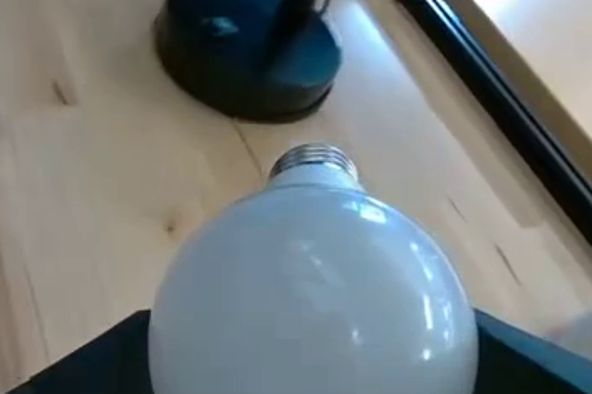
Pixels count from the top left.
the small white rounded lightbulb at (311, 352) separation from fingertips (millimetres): 26
